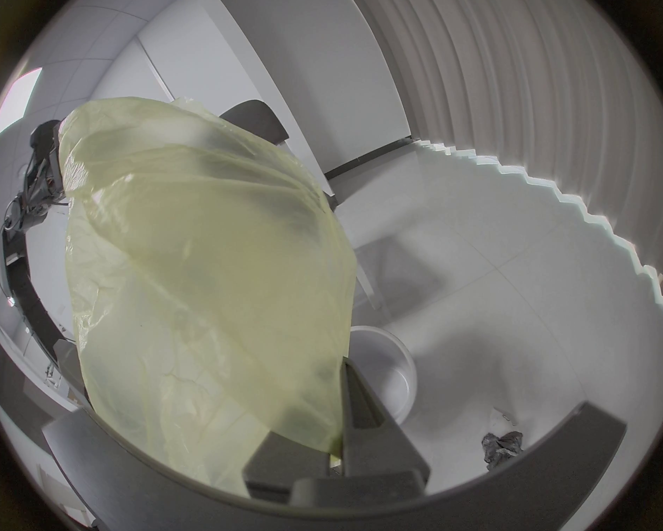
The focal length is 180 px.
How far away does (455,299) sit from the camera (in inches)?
21.23

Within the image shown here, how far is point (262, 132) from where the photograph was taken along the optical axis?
1.687 feet

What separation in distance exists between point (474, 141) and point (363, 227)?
1.097 meters

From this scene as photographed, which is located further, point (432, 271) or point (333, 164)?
point (333, 164)

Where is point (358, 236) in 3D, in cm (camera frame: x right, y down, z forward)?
(14.9, -16.3, 100.8)

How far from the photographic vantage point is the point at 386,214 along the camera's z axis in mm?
1030

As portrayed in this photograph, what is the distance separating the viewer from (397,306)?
625mm

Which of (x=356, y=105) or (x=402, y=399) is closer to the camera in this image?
(x=402, y=399)

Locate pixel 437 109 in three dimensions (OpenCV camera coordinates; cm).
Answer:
(86.3, -127.6, 107.0)

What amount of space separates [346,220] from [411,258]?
556 mm

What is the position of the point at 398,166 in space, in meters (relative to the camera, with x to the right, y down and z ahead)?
(0.600, -0.880, 1.448)

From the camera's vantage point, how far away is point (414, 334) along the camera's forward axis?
20.95 inches

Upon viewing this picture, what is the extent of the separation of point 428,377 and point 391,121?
2.192 m

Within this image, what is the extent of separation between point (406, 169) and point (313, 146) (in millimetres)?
979

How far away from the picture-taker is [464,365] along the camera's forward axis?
40.0 centimetres

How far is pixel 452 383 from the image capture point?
38.6 centimetres

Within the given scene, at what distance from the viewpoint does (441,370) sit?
423 millimetres

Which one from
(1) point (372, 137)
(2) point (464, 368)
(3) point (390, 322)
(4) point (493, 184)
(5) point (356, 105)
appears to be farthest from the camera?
(1) point (372, 137)

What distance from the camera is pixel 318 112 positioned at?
1.454 meters

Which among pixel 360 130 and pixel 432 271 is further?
pixel 360 130

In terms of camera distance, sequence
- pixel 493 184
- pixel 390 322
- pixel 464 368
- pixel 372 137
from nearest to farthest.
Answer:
pixel 464 368 < pixel 390 322 < pixel 493 184 < pixel 372 137

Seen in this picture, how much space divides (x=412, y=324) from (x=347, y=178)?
1592mm

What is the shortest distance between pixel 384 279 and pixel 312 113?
5.715ft
